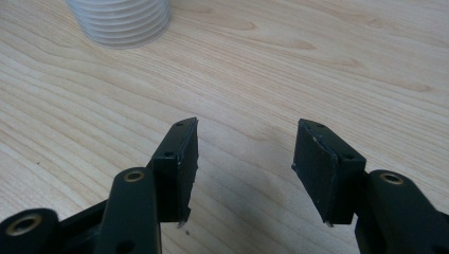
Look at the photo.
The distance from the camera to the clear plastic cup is 6 inches.
